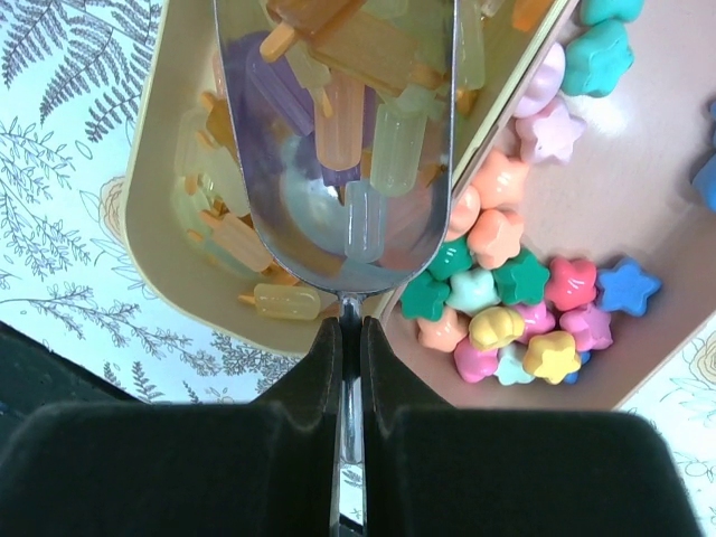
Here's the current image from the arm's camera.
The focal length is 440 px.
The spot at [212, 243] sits 189mm from the camera.
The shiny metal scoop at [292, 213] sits 125mm from the camera.
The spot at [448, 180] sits 120mm from the camera.
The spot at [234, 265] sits 192mm from the camera.
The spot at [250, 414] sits 34mm from the camera.
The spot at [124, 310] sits 234mm from the camera.
